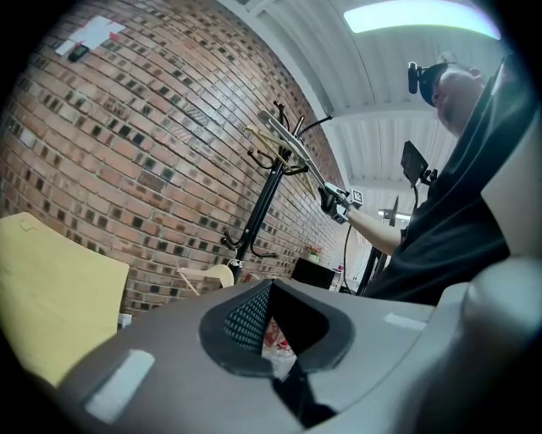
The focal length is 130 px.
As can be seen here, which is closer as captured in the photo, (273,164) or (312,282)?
(273,164)

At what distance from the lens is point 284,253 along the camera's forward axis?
1137 mm

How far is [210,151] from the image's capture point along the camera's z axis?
0.558m

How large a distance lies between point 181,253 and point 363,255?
5.081 meters

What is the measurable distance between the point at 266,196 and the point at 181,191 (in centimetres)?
38.9

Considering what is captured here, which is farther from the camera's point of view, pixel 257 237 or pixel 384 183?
pixel 384 183

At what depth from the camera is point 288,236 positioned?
1.127 meters

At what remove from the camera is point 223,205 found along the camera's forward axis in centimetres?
66.3

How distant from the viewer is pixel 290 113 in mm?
879

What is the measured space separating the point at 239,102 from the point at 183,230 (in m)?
0.768

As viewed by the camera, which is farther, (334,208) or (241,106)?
(241,106)

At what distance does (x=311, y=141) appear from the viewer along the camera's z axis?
1.144m

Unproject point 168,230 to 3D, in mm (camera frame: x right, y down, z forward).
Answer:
(-462, 66, 490)

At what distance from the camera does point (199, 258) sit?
612mm

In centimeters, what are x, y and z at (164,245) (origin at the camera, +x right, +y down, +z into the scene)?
(-48.7, 13.3, 48.2)

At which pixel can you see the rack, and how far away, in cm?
[262, 203], 47.3 cm

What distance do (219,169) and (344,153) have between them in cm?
228.8

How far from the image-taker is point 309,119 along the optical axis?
1.079m
